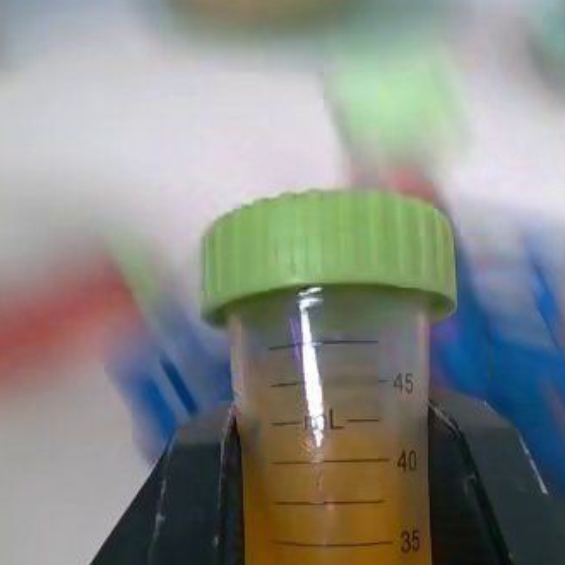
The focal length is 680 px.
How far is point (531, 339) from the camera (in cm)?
19.6
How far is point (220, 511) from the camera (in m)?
0.071
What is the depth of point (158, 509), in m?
0.072
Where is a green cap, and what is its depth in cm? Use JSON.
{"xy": [315, 237], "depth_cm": 8.0}
